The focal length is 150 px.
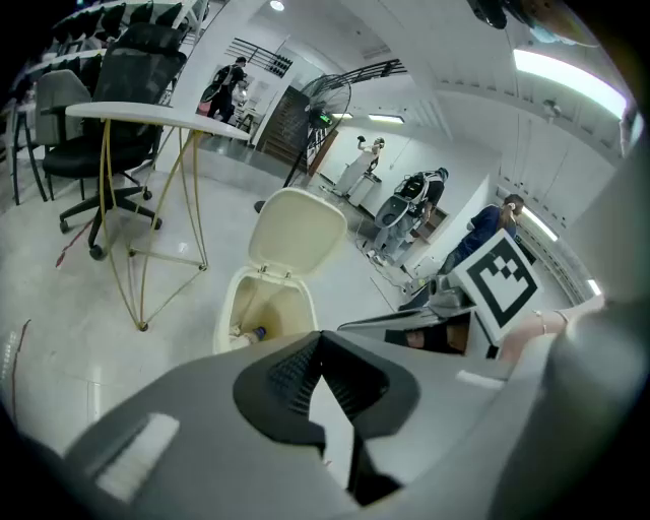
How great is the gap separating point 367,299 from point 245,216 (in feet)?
4.281

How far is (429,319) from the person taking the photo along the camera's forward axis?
4.05 inches

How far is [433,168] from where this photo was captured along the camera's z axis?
7.721 ft

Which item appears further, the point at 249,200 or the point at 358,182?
the point at 358,182

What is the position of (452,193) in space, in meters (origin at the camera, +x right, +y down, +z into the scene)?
(2.317, -1.145, 2.089)

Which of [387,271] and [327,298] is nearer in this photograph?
[327,298]

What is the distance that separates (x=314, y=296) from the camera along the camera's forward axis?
39.87 inches

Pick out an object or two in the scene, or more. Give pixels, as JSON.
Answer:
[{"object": "white table", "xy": [152, 116]}, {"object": "black office chair", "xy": [76, 152]}]

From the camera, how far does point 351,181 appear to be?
3350 millimetres

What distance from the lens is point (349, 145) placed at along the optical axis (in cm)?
426.8

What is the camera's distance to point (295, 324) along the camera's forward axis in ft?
1.445

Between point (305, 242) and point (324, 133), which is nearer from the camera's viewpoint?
point (305, 242)

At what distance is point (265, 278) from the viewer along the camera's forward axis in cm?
37.5

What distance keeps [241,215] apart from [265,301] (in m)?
1.026

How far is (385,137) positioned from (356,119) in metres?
1.869

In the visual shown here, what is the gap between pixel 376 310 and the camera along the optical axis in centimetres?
126.0

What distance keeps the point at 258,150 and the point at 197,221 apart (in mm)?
2774

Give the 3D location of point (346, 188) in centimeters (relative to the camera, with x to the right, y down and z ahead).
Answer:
(62.5, -169.3, 348.2)
